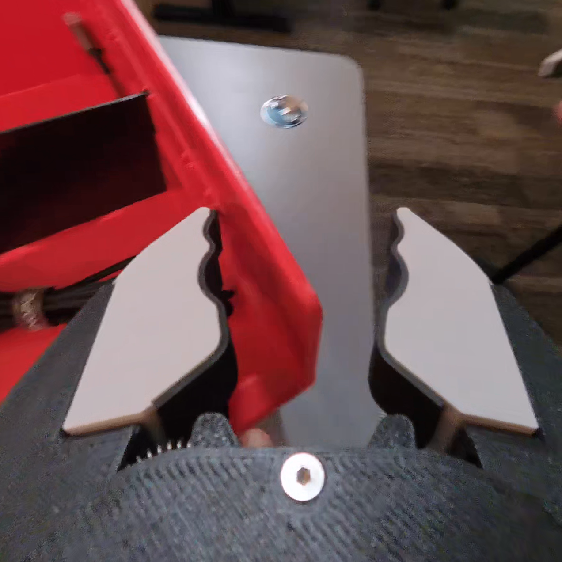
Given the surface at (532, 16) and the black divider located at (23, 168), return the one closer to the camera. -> the black divider located at (23, 168)
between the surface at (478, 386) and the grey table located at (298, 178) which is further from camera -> the grey table located at (298, 178)
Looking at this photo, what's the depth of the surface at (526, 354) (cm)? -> 7.0 cm
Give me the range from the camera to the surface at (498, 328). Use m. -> 0.075 m
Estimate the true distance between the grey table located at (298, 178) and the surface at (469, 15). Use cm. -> 196.2 cm
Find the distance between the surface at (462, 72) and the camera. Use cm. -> 133.9 cm
